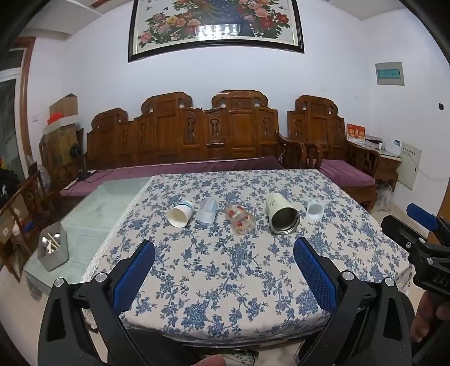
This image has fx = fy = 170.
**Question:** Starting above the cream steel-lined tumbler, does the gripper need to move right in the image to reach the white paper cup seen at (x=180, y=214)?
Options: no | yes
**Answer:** no

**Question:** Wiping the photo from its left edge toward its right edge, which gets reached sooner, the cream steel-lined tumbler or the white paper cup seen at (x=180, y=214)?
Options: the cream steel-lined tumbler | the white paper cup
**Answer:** the white paper cup

